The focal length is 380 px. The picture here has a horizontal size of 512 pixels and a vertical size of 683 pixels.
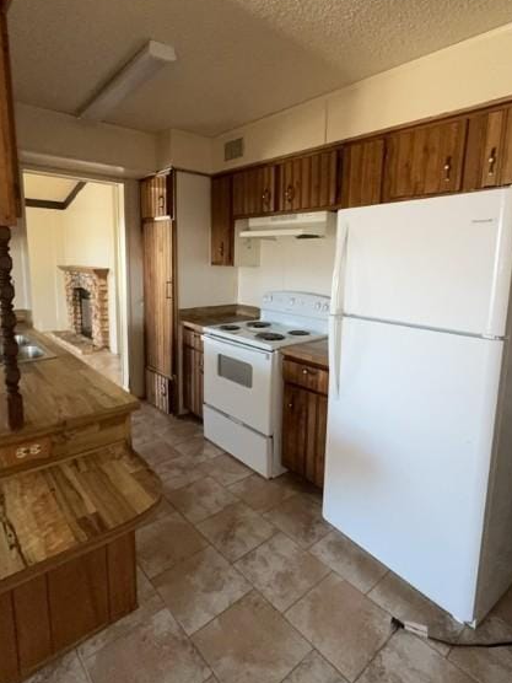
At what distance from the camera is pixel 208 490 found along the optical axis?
99.9 inches

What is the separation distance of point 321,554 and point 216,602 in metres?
0.58

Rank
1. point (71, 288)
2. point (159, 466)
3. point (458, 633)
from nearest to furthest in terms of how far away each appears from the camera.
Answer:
1. point (458, 633)
2. point (159, 466)
3. point (71, 288)

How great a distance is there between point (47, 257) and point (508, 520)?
7096 millimetres

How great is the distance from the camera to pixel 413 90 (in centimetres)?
204

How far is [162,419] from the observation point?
11.7 feet

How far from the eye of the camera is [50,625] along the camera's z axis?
4.87 feet

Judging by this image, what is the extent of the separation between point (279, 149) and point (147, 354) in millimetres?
2277

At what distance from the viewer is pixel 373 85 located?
7.22ft

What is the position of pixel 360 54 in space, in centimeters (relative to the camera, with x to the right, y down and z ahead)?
(57, -156, 197)

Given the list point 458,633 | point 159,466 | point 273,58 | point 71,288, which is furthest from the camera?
point 71,288

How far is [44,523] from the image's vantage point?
121 centimetres

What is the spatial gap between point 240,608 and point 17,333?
2.28 metres

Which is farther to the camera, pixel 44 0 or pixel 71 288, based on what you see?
pixel 71 288

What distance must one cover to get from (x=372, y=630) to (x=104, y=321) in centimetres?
514

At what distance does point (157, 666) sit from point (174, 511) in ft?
2.85

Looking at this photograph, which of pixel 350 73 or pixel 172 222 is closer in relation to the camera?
pixel 350 73

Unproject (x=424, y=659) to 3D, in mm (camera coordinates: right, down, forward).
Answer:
(639, 1198, 1549)

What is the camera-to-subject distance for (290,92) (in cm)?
246

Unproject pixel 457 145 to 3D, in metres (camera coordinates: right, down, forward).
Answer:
(1.03, -1.01, 1.90)

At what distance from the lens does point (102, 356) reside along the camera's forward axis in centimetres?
550

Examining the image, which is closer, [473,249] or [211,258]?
[473,249]

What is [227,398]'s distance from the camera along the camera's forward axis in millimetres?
2893
